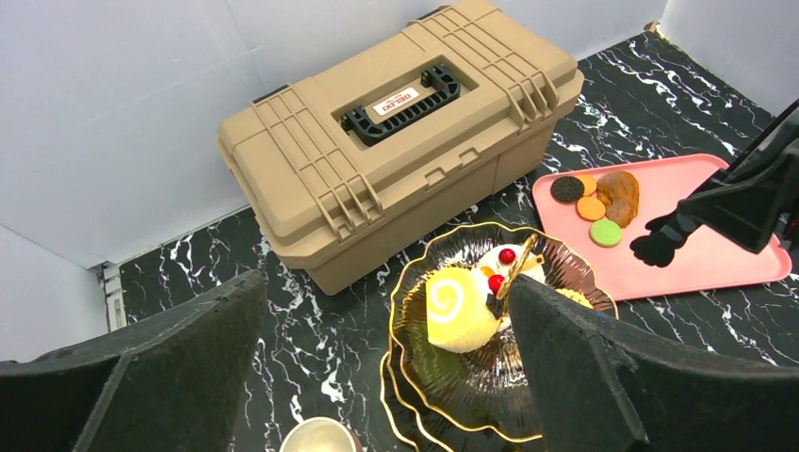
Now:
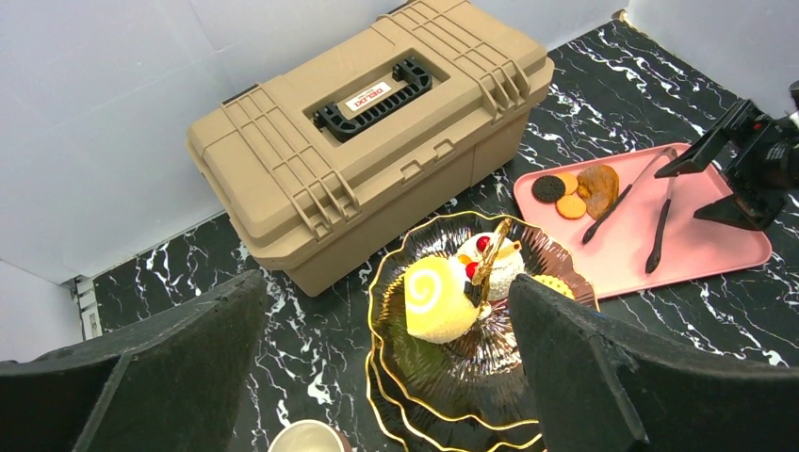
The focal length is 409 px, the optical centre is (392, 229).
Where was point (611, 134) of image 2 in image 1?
[638, 148]
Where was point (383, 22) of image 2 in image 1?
[413, 27]
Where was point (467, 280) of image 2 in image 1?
[490, 292]
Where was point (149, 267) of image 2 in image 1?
[173, 258]
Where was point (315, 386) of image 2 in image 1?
[328, 384]
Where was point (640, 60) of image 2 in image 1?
[671, 74]
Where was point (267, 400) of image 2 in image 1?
[281, 394]
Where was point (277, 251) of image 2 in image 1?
[300, 251]
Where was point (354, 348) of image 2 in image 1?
[369, 349]
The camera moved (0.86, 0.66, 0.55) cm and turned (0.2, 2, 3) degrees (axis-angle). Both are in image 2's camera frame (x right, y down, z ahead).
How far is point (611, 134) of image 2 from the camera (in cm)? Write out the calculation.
Match in image 1: (638, 148)
Lens distortion: small
Without the rotation = (638, 148) rotated by (-0.2, -2, -3) degrees = (614, 139)
Disparity in y = 139 - 134 = 5 px, too small to triangulate
Depth ~ 68.9 cm
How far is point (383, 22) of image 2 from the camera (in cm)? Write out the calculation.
Match in image 1: (413, 27)
Lens distortion: small
Without the rotation = (413, 27) rotated by (-0.2, -2, -3) degrees = (388, 28)
Disparity in y = 28 - 22 = 6 px, too small to triangulate
Depth ~ 55.8 cm
